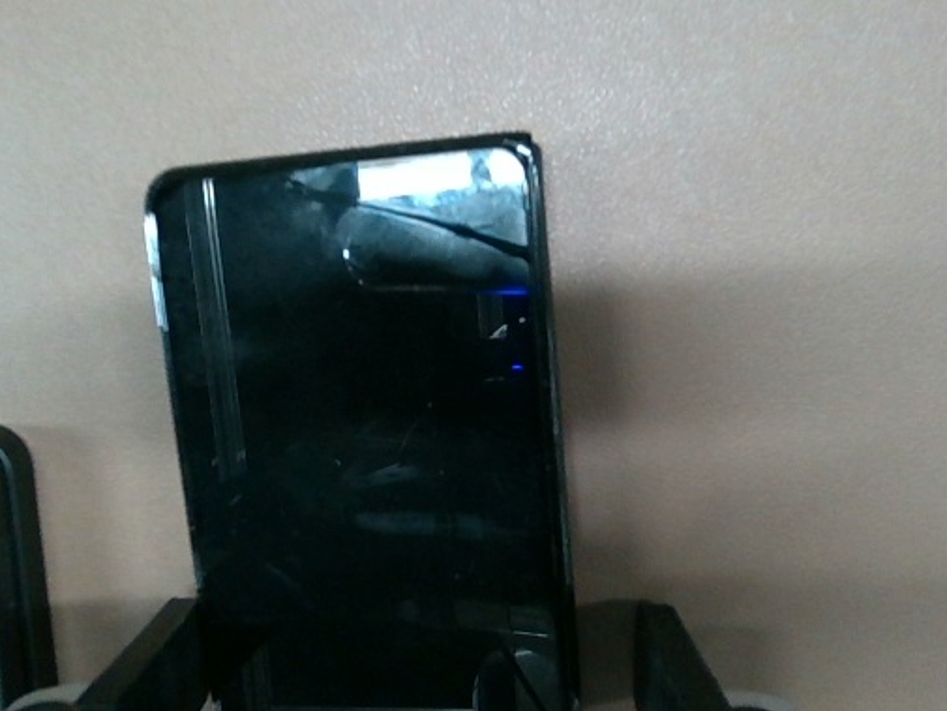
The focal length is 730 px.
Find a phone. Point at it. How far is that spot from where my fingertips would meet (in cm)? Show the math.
Where the fingertips would meet: pixel (423, 618), depth ≈ 16.4 cm
Phone: pixel (353, 299), depth ≈ 12.6 cm
Ahead = object depth − fingertip depth = 12.6 − 16.4 = -3.8 cm
Right of the fingertips ≈ -1.0 cm
Down from the fingertips ≈ -7.0 cm
Straight-line distance = √(ahead² + right² + down²) = √((-3.8)² + (-1.0)² + (-7.0)²) = 8.0 cm
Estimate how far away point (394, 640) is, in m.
0.134
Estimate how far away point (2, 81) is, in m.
0.137
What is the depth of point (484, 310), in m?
0.124
